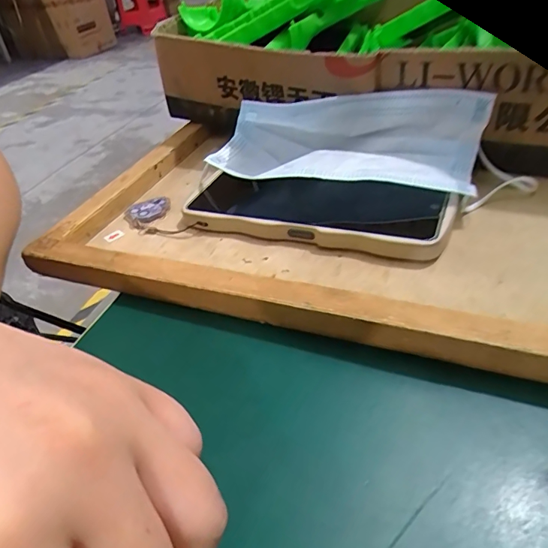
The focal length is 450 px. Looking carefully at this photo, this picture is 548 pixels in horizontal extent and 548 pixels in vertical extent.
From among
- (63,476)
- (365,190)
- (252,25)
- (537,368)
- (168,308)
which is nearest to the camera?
(63,476)

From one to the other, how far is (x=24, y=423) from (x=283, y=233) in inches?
7.76

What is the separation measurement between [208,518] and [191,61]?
35.1 cm

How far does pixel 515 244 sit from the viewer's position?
0.239 m

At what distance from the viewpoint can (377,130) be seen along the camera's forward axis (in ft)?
1.013

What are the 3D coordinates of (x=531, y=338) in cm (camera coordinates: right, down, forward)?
(10.1, 2.5, 17.6)

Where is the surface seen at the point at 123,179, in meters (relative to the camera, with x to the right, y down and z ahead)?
(-0.114, -0.072, 0.338)

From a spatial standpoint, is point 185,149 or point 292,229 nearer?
point 292,229

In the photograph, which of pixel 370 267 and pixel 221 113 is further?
pixel 221 113

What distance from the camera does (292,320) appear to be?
214 mm

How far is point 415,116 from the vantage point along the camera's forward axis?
0.943ft

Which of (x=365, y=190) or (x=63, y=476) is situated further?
(x=365, y=190)

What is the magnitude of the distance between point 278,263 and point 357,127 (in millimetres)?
127

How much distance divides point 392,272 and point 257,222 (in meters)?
0.088

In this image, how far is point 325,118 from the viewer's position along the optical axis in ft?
1.004

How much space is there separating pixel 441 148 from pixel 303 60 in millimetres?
112

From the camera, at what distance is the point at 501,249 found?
0.237 m

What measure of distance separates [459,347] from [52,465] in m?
0.154

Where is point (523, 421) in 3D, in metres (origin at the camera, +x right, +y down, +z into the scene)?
(0.101, 0.059, 0.180)

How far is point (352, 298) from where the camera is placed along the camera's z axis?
0.674 ft

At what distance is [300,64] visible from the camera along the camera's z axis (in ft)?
1.026

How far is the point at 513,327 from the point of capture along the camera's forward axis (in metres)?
0.181

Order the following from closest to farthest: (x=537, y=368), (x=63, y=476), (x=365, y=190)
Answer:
(x=63, y=476) → (x=537, y=368) → (x=365, y=190)
